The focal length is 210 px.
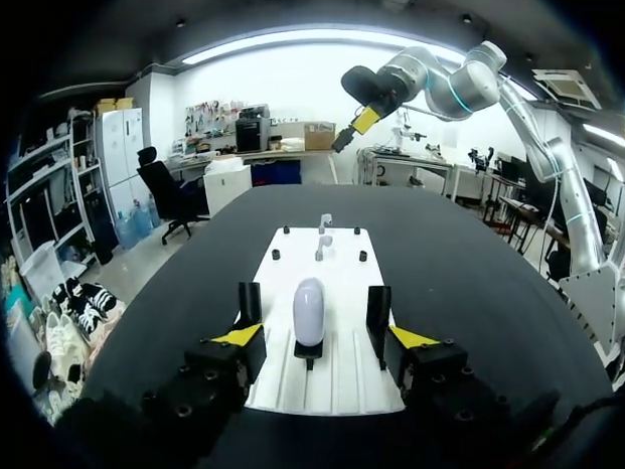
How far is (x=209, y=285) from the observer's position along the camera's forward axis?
25.6cm

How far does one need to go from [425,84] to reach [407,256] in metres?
0.37

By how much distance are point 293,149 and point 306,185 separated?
1.93m

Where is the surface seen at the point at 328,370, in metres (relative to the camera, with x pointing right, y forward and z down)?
(0.011, 0.144, 0.108)

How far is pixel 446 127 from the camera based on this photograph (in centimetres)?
238.0

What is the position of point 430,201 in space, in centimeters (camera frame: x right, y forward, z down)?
(35.2, 56.6, -10.4)

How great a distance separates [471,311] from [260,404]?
246mm

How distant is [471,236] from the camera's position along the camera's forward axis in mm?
366

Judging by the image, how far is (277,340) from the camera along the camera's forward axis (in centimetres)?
17.3

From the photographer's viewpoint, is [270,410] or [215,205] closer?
[270,410]

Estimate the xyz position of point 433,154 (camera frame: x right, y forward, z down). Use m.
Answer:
(1.411, 2.109, -0.983)

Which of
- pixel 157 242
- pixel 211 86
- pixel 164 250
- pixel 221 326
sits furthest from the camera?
pixel 211 86

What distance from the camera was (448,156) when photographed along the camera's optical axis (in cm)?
216.9

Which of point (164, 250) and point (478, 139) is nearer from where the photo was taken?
point (164, 250)

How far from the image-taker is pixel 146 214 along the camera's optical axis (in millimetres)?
2217

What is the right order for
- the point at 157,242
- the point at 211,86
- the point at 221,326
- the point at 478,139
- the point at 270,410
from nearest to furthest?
the point at 270,410
the point at 221,326
the point at 157,242
the point at 478,139
the point at 211,86

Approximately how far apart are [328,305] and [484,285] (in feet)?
0.76

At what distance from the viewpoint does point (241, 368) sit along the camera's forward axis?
70mm

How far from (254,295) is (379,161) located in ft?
7.13

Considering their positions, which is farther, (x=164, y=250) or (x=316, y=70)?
(x=316, y=70)

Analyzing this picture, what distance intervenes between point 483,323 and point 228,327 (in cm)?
28.7

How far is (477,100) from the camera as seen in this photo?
0.25 meters

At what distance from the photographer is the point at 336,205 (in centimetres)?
50.9
